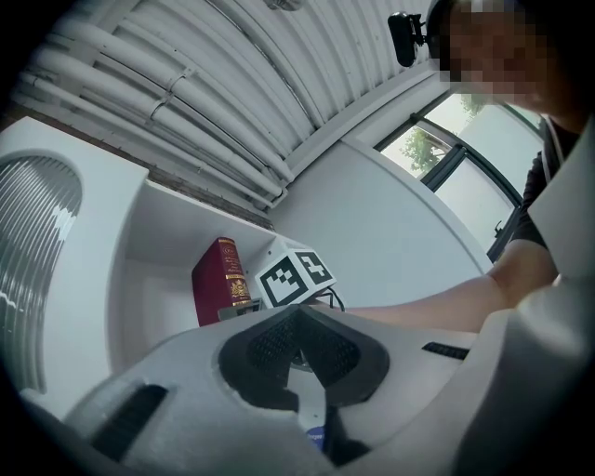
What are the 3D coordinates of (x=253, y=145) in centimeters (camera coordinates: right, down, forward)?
(-26.1, -53.8, 73.0)

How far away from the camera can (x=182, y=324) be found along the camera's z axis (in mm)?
256

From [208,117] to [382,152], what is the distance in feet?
5.325

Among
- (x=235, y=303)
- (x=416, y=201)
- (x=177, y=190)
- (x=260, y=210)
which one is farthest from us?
(x=260, y=210)

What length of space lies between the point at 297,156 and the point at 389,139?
1080mm

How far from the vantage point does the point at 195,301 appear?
1.022 feet

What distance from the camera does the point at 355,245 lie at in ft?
3.034

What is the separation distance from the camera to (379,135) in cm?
118.4

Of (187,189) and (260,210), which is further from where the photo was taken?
(260,210)

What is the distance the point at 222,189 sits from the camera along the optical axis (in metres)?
1.025

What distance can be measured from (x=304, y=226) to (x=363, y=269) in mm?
578

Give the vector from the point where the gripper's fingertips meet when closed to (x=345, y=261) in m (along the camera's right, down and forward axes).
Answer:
(0.324, 0.125, 0.825)

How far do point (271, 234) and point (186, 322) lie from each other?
0.353m

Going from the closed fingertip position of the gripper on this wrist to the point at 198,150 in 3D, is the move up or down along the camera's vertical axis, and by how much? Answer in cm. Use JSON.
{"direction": "up", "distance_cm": 54.2}

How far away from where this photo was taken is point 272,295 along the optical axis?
0.165 metres

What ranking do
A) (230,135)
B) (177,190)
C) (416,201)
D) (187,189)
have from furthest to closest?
(230,135) > (416,201) > (187,189) > (177,190)

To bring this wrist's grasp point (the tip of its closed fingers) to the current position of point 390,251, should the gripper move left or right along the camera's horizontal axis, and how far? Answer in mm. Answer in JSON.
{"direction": "right", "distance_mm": 583}

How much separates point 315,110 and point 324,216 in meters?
1.000

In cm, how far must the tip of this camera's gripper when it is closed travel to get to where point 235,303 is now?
18.9

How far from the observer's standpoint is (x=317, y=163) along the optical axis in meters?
1.272

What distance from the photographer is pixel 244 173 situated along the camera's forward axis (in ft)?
2.767

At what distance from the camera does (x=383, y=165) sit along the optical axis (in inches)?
36.43

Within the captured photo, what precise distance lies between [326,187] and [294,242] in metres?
0.772

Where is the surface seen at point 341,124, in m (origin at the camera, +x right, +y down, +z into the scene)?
(0.411, -1.040, 1.070)

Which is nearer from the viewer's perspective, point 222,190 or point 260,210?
point 222,190

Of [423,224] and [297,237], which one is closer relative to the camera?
[423,224]

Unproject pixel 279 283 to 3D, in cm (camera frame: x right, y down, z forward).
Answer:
(-2.2, 5.8, 16.8)
